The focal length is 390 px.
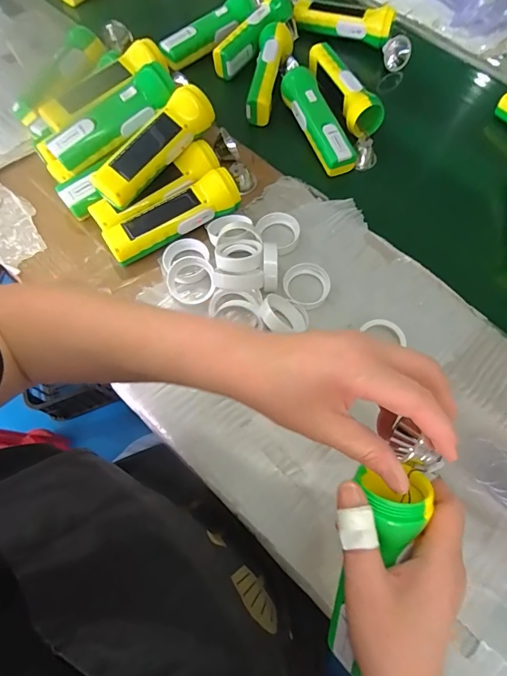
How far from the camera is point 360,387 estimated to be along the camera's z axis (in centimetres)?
20.9

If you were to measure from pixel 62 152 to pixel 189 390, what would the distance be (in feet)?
1.037

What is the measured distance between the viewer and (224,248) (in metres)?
0.443

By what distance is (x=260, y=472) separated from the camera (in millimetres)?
368

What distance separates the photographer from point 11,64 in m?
0.649

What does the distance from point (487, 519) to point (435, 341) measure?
184 millimetres

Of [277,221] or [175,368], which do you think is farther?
[277,221]

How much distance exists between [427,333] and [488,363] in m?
0.071

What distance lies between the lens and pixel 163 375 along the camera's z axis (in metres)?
0.269

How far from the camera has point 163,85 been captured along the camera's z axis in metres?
0.495

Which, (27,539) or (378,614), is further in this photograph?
(378,614)

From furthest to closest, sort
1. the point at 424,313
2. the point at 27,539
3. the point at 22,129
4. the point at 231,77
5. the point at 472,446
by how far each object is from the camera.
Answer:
the point at 231,77
the point at 22,129
the point at 424,313
the point at 472,446
the point at 27,539

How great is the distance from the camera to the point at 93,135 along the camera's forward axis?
485 millimetres

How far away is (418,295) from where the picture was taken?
0.446 m

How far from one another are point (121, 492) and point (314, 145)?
512mm

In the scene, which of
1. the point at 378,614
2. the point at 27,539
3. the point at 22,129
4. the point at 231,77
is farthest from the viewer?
the point at 231,77

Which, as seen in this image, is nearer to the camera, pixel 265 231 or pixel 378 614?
pixel 378 614

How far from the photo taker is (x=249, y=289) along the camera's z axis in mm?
407

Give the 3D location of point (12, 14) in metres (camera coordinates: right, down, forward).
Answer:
(-0.383, -0.517, 0.692)

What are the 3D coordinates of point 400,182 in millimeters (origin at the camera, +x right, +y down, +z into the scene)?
(208, -215, 547)

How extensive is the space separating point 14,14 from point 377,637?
38.06 inches

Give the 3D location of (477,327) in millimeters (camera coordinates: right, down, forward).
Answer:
(256, -10, 430)

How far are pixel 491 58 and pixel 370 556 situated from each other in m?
0.804
